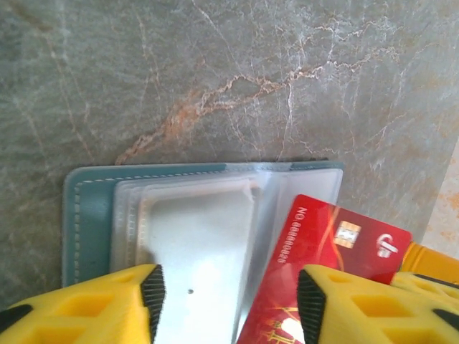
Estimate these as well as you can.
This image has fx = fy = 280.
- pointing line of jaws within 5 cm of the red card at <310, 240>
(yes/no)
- Yes
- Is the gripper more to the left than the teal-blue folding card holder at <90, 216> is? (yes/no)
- No
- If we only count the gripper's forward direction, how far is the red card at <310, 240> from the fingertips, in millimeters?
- Roughly 26 mm.
